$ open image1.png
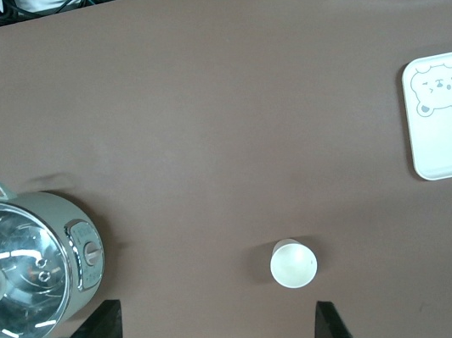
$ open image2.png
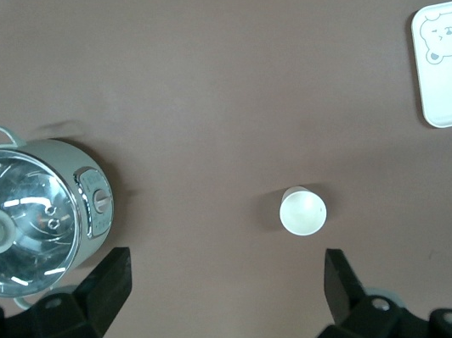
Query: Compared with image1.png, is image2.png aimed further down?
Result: yes
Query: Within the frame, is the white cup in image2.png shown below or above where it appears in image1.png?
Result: above
